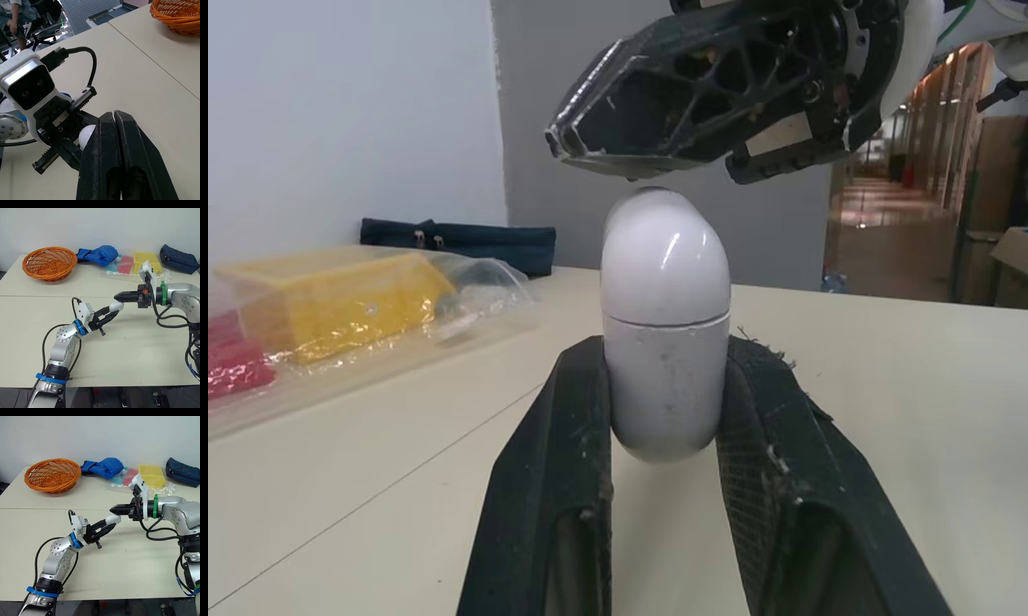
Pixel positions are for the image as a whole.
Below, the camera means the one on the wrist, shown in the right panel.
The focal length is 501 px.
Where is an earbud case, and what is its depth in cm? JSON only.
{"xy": [665, 340], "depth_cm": 7.4}
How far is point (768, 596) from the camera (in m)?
0.064
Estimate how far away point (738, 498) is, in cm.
7.1
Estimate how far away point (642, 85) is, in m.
0.092
